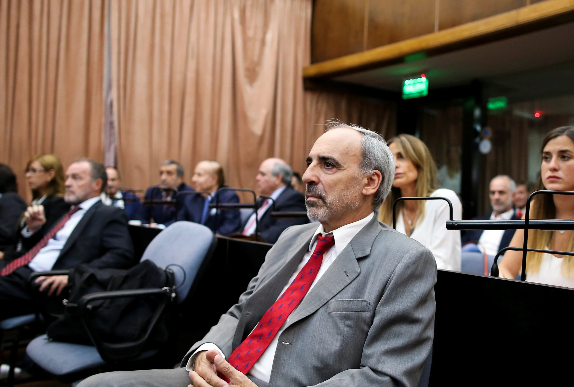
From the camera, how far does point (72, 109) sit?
18.8 ft

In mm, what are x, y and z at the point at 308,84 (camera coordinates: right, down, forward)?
(301, -1530, 7077)

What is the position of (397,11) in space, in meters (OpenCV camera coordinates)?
(1.27, -2.07, 5.72)

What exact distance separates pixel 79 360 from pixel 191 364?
0.80 metres

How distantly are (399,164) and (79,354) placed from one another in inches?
71.0

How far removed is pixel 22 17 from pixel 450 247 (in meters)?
5.21

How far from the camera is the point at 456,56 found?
5.41 metres

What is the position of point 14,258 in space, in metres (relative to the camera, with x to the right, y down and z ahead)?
(-1.73, 0.42, 3.25)

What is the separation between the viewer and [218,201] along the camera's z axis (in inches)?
171

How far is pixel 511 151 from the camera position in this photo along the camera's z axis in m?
6.09

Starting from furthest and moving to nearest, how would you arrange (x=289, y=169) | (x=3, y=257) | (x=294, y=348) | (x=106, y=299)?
1. (x=289, y=169)
2. (x=3, y=257)
3. (x=106, y=299)
4. (x=294, y=348)

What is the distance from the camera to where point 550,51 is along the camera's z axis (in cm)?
504

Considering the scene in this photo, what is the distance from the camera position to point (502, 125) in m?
6.23

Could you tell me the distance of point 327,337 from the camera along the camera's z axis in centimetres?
129

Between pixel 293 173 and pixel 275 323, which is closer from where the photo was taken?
pixel 275 323

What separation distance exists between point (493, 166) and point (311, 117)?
2532mm

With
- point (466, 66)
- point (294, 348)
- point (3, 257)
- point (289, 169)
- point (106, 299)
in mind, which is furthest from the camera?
point (466, 66)

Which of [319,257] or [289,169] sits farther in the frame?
[289,169]

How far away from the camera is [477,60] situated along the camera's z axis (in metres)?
5.52

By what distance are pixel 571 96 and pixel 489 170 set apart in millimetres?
1256

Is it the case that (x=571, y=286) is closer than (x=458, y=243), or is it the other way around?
(x=571, y=286)

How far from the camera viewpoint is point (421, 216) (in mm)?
2512

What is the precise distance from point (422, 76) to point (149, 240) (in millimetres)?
4349
